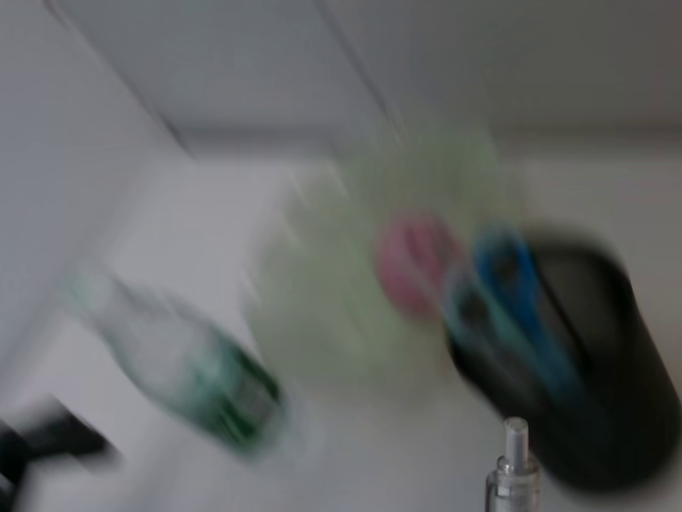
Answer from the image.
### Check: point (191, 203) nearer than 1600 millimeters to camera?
yep

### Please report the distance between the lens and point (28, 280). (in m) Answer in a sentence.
Point (28, 280) sits 0.750 meters from the camera.

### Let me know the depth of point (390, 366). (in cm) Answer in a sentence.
Relative to the camera, point (390, 366) sits at a depth of 49.7 centimeters.

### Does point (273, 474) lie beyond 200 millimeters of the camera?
yep

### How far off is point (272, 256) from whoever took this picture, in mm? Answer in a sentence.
From the viewpoint of this photo, point (272, 256) is 716 millimeters away.

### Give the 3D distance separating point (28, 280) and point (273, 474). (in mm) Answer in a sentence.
The real-world distance between point (28, 280) and point (273, 474) is approximately 418 millimeters.

